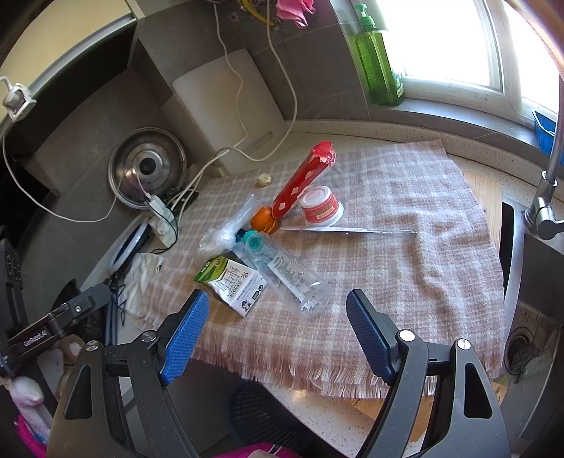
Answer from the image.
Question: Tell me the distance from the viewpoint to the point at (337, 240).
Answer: roughly 314 millimetres

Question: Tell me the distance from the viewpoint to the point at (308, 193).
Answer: roughly 361 millimetres

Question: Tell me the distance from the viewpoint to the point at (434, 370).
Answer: roughly 56 millimetres

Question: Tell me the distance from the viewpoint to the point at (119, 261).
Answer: roughly 499 millimetres

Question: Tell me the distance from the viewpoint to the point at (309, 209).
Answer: roughly 337 millimetres

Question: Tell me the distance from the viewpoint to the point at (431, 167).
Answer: roughly 326 millimetres

